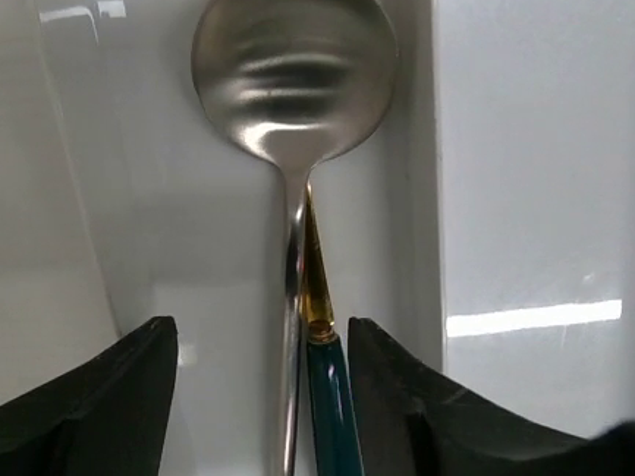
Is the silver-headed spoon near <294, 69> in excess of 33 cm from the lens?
no
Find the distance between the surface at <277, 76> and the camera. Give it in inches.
5.2 in
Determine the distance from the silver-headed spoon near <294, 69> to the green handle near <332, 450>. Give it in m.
0.113 m
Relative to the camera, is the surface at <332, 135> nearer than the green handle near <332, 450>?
yes
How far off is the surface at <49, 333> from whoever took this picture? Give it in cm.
17.6 cm
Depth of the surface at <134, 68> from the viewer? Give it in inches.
5.7 in
